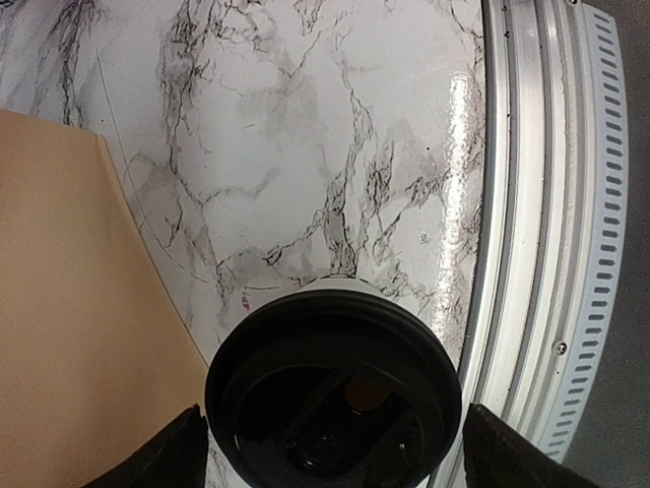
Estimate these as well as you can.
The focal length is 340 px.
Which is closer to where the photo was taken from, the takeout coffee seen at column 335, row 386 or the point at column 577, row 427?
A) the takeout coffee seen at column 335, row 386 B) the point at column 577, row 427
A
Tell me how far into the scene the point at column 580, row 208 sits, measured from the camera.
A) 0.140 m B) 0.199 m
B
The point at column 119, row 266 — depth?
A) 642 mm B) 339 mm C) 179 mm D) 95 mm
C
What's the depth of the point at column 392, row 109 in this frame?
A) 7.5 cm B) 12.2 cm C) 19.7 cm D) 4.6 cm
C
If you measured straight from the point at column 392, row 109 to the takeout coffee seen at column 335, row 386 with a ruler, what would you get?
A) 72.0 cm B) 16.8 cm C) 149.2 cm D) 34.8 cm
B
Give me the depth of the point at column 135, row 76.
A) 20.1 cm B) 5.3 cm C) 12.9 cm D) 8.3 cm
A
